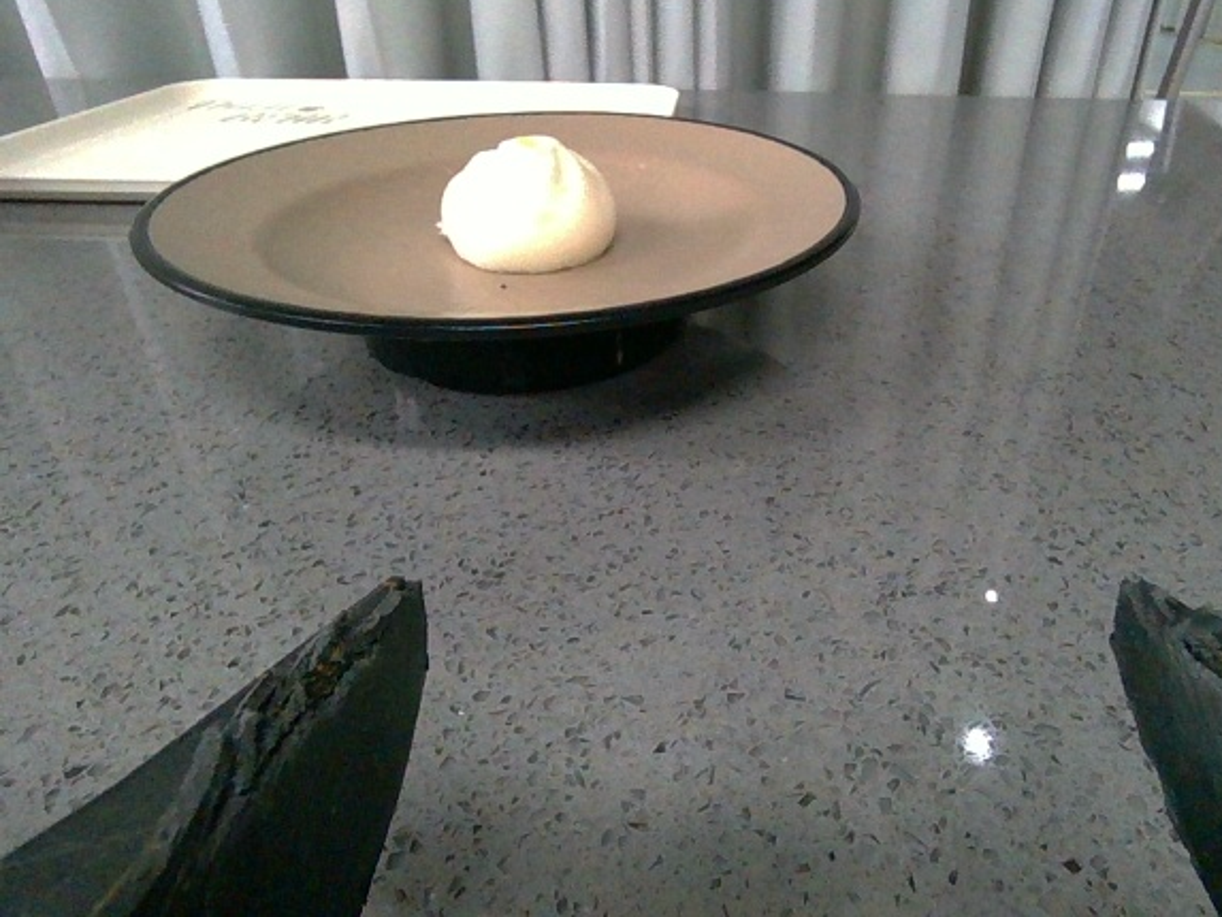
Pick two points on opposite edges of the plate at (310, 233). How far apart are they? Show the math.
Real size ≈ 20.8 cm
Opposite edges: (133, 248), (859, 205)
Apparent size = √((859 − 133)² + (248 − 205)²) = 727 px
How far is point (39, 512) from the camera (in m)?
0.21
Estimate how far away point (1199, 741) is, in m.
0.09
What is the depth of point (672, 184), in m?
0.34
